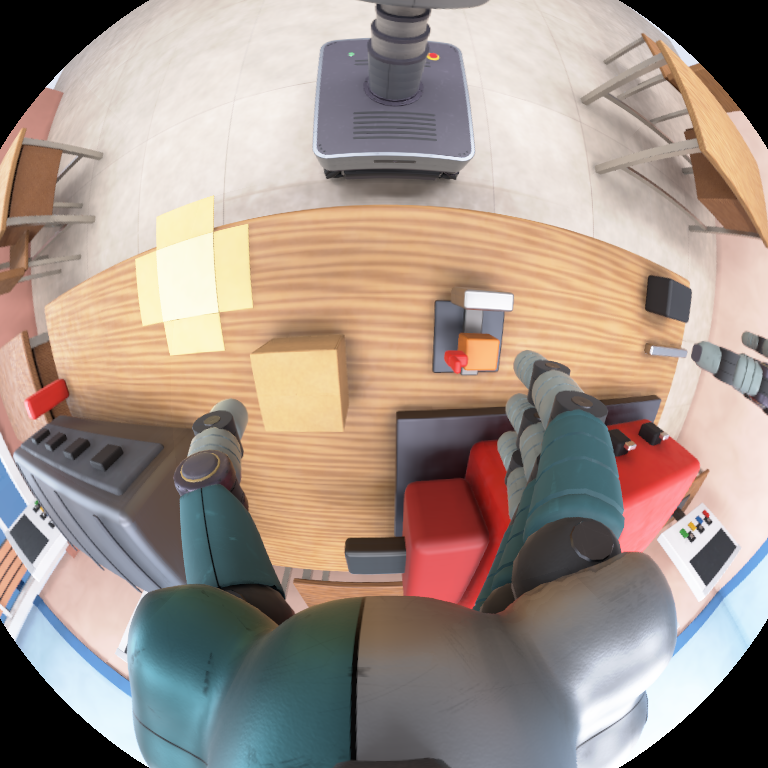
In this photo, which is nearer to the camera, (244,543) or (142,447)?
(244,543)

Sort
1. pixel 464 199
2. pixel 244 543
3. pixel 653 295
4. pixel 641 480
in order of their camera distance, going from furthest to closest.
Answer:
1. pixel 464 199
2. pixel 653 295
3. pixel 641 480
4. pixel 244 543

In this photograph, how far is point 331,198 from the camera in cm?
91.8

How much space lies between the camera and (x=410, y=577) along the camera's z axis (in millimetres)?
335

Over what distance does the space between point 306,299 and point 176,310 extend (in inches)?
9.43

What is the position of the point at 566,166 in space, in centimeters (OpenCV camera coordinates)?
(90.8, -108.2, 81.7)

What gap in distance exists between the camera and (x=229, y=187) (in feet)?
2.796

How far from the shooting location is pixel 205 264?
32.9 cm

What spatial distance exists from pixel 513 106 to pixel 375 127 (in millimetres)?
839

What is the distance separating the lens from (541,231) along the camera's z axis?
326 millimetres

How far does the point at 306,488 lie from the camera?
1.645 ft

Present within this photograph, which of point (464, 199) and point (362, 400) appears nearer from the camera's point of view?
point (362, 400)

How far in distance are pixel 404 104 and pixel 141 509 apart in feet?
3.979

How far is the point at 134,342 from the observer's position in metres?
0.369

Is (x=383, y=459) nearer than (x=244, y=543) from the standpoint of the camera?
No

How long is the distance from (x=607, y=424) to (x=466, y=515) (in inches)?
15.30

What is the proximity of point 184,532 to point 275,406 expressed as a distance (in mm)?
264

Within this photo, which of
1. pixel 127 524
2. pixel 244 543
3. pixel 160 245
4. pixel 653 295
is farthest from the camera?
pixel 653 295

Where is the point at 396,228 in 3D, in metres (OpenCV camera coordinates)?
(0.017, -0.213, 0.330)

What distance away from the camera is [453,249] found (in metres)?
0.342

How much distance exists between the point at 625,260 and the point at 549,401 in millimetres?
499

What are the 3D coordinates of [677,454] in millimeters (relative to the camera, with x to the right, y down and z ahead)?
(575, 138, 292)

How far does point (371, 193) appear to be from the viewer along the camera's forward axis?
3.007ft
